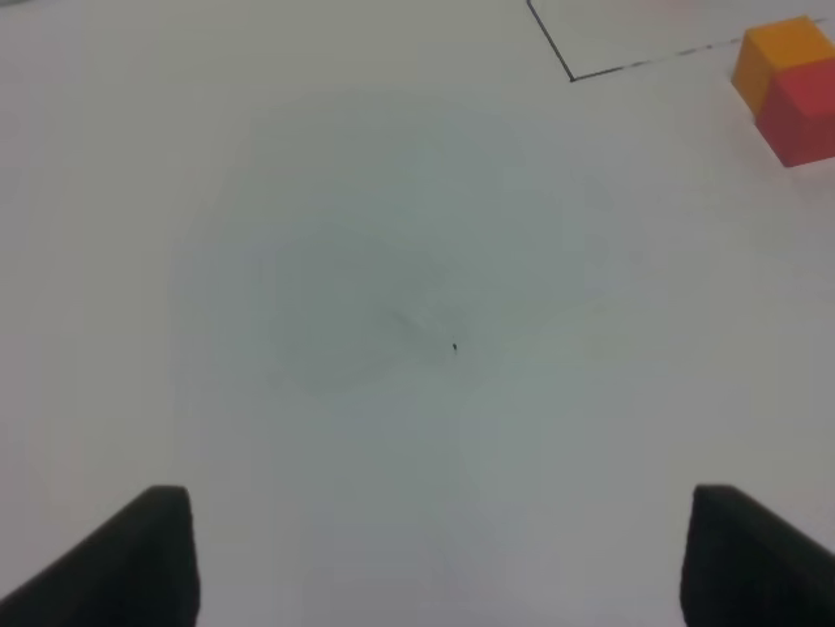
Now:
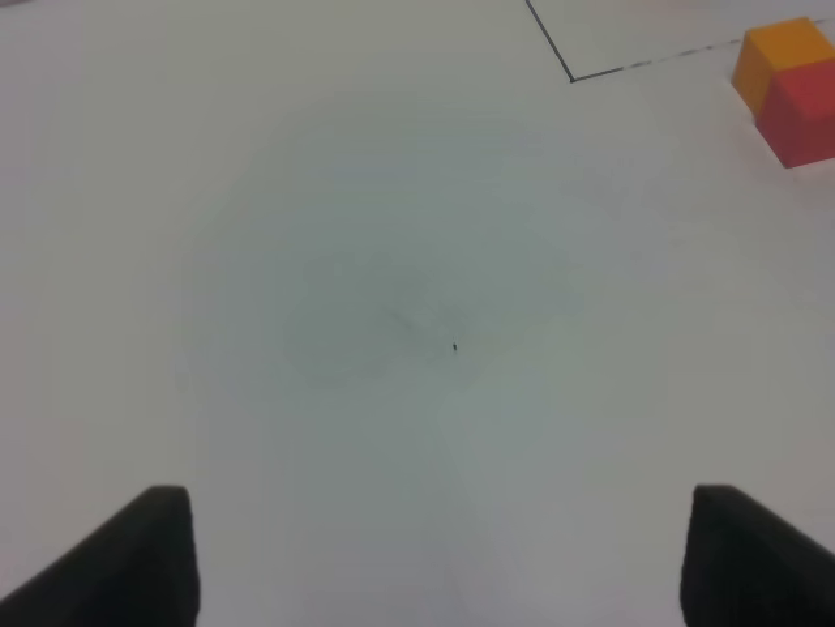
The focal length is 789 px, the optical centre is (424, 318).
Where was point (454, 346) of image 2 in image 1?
[454, 346]
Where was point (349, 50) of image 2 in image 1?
[348, 49]
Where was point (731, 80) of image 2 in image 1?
[731, 79]
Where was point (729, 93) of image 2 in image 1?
[729, 92]
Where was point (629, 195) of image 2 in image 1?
[629, 194]
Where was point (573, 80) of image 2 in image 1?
[573, 79]
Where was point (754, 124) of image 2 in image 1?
[754, 124]
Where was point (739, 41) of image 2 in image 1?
[739, 40]
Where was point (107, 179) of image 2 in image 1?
[106, 179]
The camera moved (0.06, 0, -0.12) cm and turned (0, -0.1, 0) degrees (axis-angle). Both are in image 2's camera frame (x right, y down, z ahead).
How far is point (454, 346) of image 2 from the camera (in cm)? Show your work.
Same point in image 1: (454, 346)
Lens distortion: small
Without the rotation = (454, 346) rotated by (0, 0.1, 0) degrees = (455, 346)
Disparity in x = 455 - 454 = 1 px, too small to triangulate
Depth by eye ~ 40.6 cm
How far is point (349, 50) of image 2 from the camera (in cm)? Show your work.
Same point in image 1: (348, 49)
Lens distortion: small
Without the rotation = (348, 49) rotated by (0, 0.1, 0) degrees = (349, 49)
Disparity in y = 49 - 50 = -1 px, too small to triangulate
Depth by eye ~ 57.0 cm
